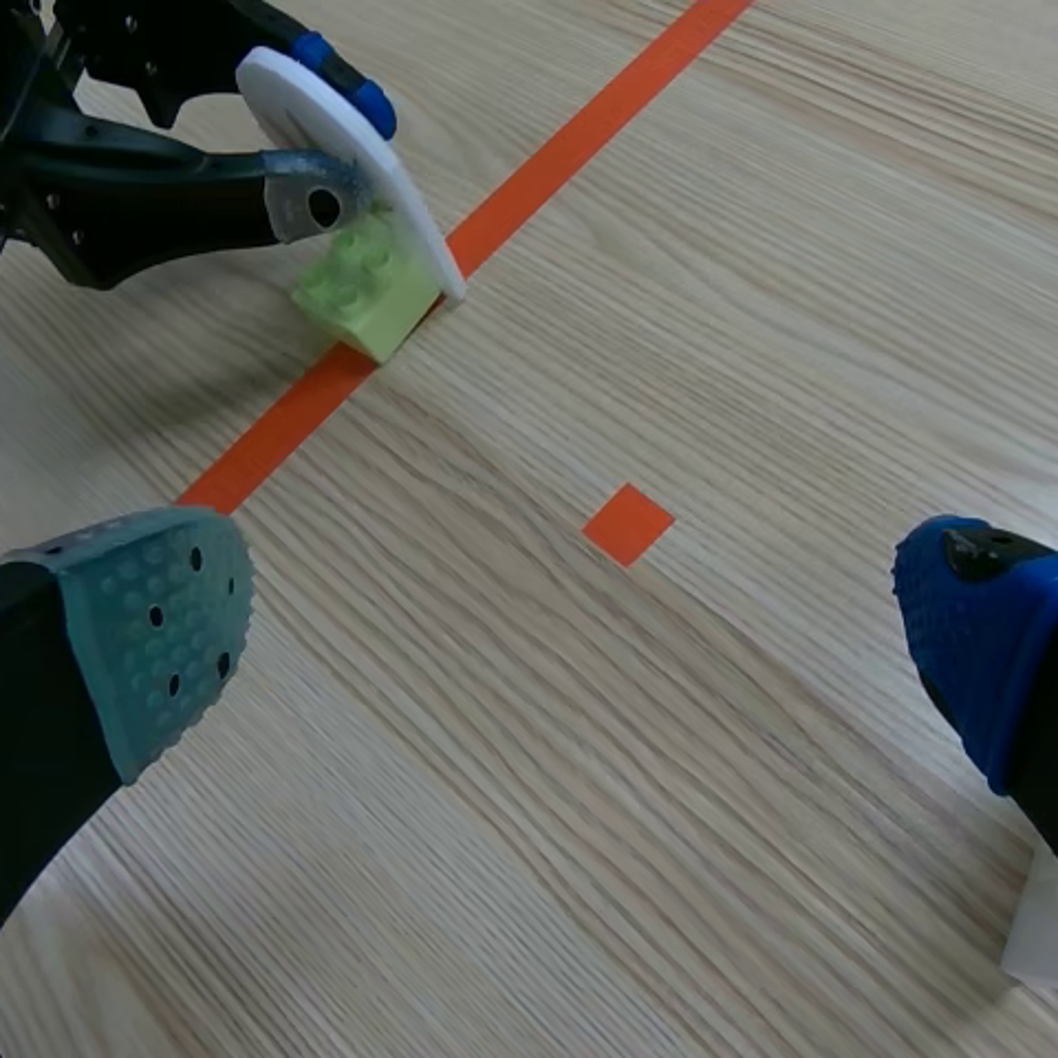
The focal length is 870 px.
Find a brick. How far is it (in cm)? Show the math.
Location: (366, 283)
Opposite edges: (329, 247), (419, 321)
Size in the image = sqrt((419 - 329)^2 + (321 - 247)^2) = 117 px
True size ≈ 3.5 cm
Depth = focal length * true size / size in the image = 870 * 3.5 / 117 = 26.0 cm
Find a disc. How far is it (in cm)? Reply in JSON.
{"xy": [347, 135], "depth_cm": 23.1}
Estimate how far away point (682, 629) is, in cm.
23.4
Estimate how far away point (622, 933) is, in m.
0.205
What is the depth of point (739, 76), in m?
0.315
